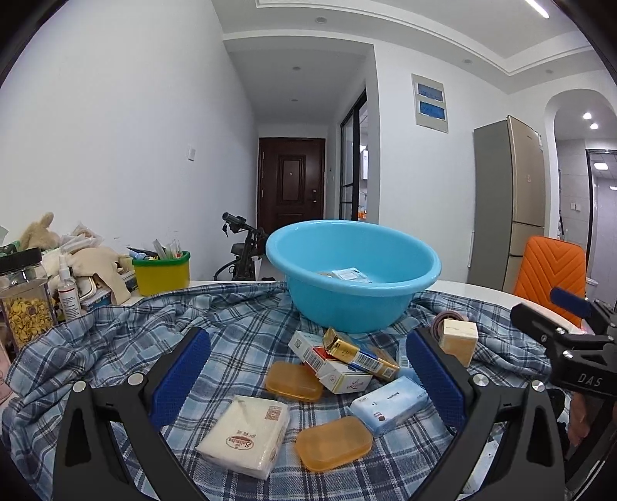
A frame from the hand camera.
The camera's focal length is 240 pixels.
Operator: What depth does the camera see pixel (275,71) at? A rough figure will do. Say it as you would aloud.
Robot: One hundred ninety-five centimetres.
Operator: What is the depth value of the white tissue pack @ (245,436)? A rough figure will do. Say it as you would aloud.
Robot: Fifteen centimetres.
Operator: Tell me how far into the scene pixel (374,429) sits, measured from the camera. A rough figure will do. Say it as you would aloud.
Robot: Seventeen centimetres.
Operator: What distance separates the yellow pen tub @ (160,272) from the camera? A rough figure will do. Say it as you would aloud.
Robot: Forty-six centimetres.
Operator: From the camera's point of view, is the blue basin @ (353,270) or the light blue tissue pack @ (389,403) farther away?
Robot: The blue basin.
